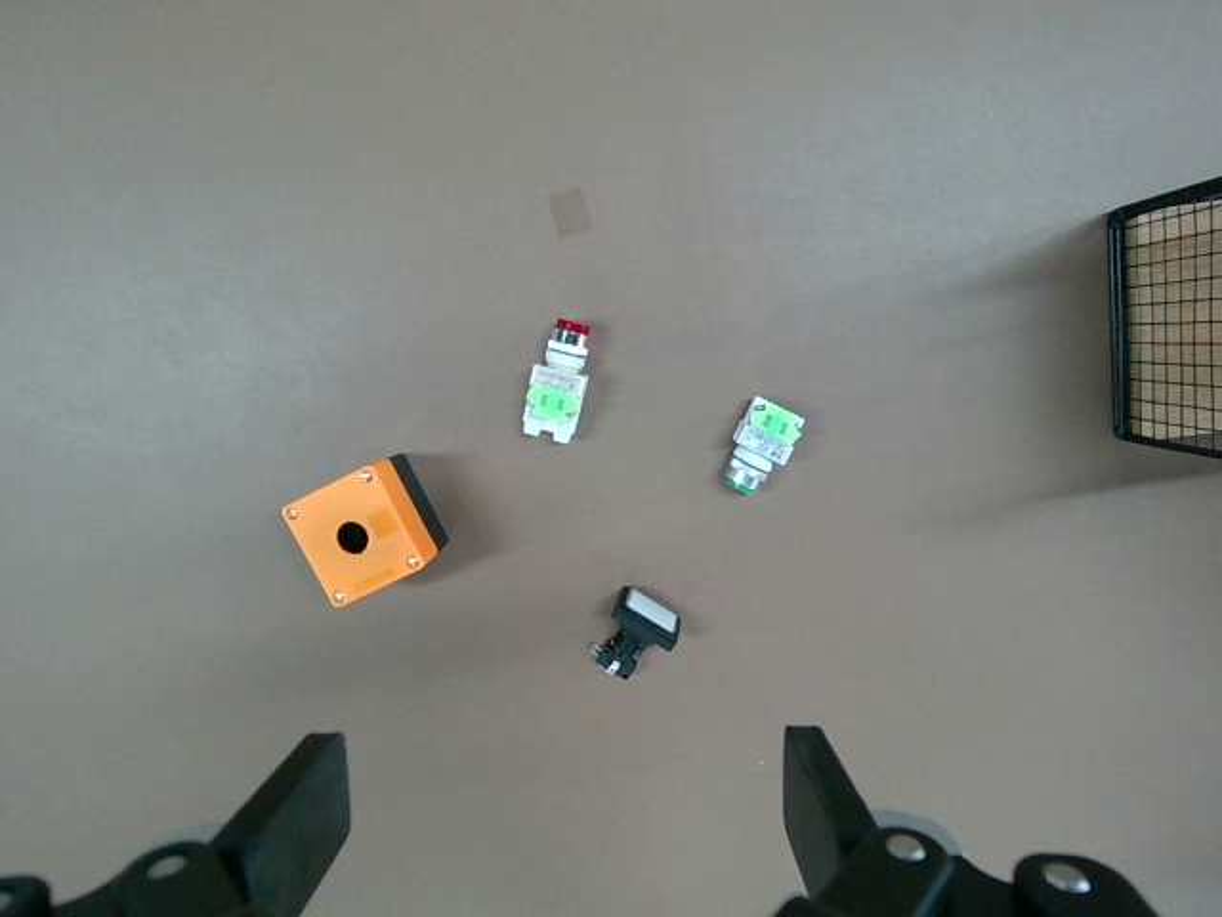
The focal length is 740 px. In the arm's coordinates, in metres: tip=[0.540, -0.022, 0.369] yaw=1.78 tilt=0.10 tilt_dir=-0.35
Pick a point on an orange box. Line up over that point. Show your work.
Orange box: pixel (367, 530)
Going straight down, the gripper lands at: (630, 463)
Offset right in the image ~ -0.172 m
Offset up in the image ~ -0.033 m
Image right, in the arm's axes = (cos(yaw), sin(yaw)) = (cos(1.78), sin(1.78)) = (-0.208, 0.978)
Image up, in the arm's axes = (-sin(yaw), cos(yaw)) = (-0.978, -0.208)
Move = offset right * image right + offset up * image up = -0.172 * (-0.208, 0.978) + (-0.033) * (-0.978, -0.208) = (0.068, -0.161) m
New position = tip + move = (0.540, -0.022) + (0.068, -0.161) = (0.608, -0.183) m
Length of the move = sqrt(0.068**2 + (-0.161)**2) = 0.175 m
Already lined up (within 0.02 m)? 0.175 >= 0.02, so no
